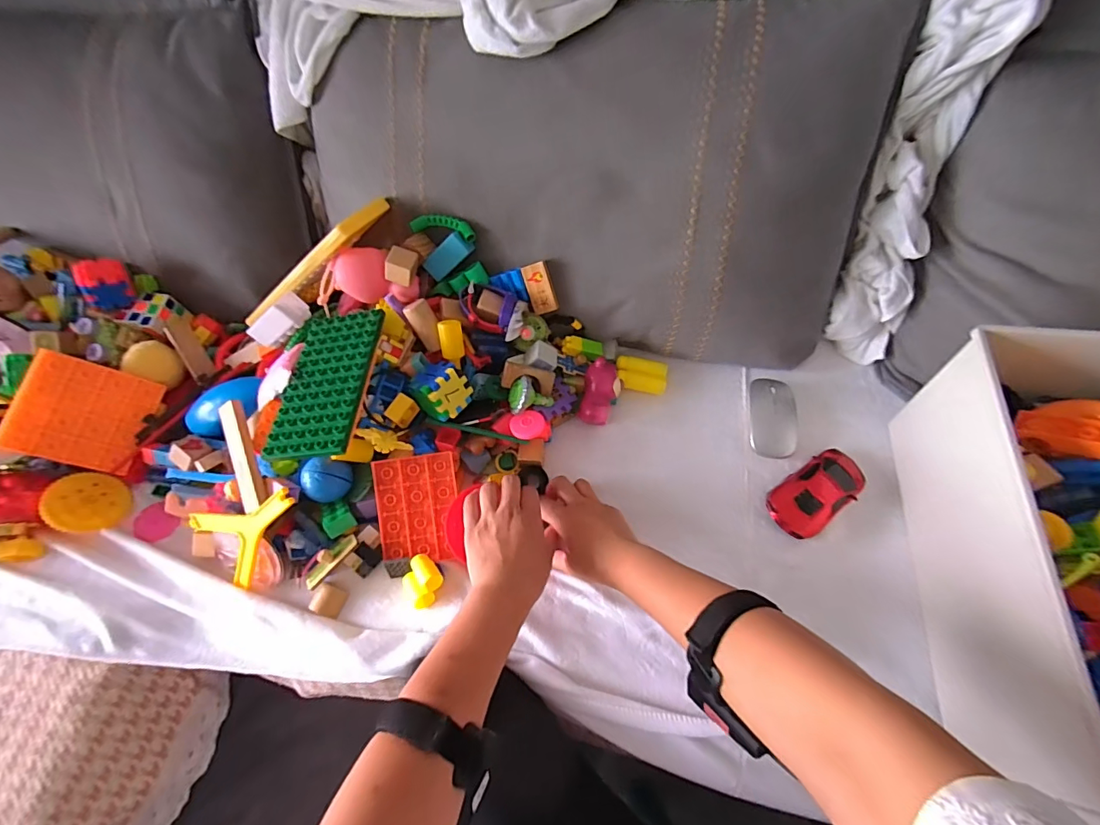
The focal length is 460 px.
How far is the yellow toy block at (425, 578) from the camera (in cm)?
51.7
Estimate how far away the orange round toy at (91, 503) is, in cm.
57.9
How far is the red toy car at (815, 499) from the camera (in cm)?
53.7
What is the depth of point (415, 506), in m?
0.542
